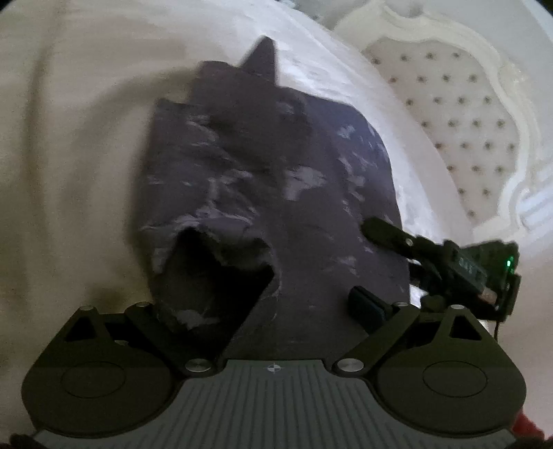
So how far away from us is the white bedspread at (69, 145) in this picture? It's about 4.5 inches away.
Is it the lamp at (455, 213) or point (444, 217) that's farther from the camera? I don't see a lamp.
